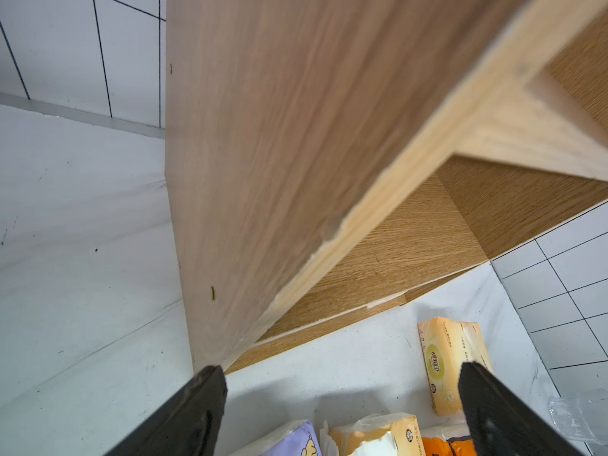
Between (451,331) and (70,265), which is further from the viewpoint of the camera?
(451,331)

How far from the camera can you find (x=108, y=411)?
0.24m

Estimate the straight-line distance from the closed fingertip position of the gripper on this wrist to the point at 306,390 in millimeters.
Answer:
243

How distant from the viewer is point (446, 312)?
465mm

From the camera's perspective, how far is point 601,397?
1.419ft

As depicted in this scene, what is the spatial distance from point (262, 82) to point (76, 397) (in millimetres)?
293

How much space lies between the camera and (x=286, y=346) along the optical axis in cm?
30.5

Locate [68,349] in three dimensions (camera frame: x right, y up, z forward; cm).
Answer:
(-20.4, -10.0, 24.9)

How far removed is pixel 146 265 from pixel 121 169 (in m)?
0.13

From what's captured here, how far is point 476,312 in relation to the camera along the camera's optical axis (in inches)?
19.94

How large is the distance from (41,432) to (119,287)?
0.11 m

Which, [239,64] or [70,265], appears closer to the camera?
[239,64]

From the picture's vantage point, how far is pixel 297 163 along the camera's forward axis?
6.3 centimetres

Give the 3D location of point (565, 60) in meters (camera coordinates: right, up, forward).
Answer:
(0.265, 0.159, 0.231)

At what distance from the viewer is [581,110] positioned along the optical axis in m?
0.21

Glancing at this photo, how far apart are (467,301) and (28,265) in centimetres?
65.9

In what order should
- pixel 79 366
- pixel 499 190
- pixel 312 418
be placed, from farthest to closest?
1. pixel 312 418
2. pixel 499 190
3. pixel 79 366

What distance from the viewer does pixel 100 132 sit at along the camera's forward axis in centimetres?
36.4

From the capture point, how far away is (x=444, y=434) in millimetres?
284

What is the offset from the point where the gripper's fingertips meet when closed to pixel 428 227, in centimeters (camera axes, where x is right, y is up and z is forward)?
(13.0, 5.1, 18.0)

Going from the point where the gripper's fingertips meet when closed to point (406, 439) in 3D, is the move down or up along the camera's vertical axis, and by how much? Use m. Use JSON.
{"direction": "down", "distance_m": 0.161}

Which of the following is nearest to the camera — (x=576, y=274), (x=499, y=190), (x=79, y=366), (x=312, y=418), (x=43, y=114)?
(x=79, y=366)

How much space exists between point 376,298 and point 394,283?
27 millimetres

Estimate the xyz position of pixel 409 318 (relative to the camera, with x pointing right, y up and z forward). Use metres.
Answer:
(0.183, -0.145, 0.421)

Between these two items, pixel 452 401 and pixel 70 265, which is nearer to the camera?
pixel 70 265

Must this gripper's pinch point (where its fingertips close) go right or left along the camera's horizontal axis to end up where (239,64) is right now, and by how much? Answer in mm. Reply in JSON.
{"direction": "left", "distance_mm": 32}

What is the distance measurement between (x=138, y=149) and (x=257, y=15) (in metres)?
0.37
